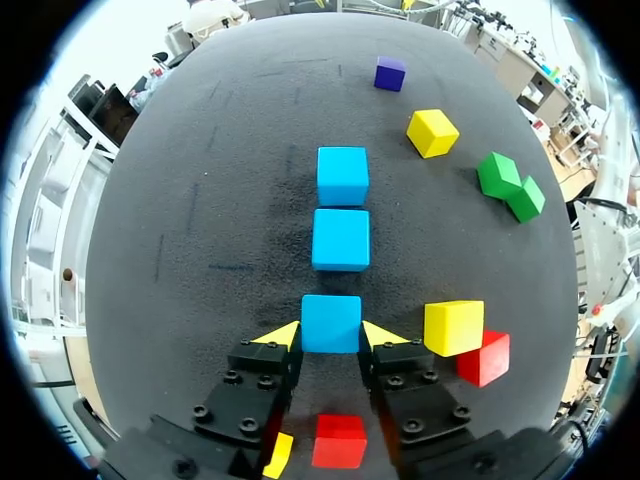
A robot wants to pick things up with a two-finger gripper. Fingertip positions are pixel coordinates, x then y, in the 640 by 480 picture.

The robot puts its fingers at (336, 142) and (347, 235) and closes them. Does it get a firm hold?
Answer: No

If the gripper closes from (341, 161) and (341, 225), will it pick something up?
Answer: No

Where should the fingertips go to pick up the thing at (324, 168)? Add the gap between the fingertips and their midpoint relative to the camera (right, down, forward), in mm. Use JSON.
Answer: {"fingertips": [[303, 183], [378, 184]], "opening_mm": 53, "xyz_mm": [8, -43, 143]}

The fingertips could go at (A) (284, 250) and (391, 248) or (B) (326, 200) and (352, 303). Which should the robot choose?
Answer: A

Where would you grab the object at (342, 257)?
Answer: [[297, 246], [379, 247]]

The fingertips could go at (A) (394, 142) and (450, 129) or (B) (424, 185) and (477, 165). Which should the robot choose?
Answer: A

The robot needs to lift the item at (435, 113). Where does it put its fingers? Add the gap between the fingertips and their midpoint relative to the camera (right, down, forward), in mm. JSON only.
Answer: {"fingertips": [[420, 155], [453, 147]], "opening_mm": 42, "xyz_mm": [93, -81, 152]}

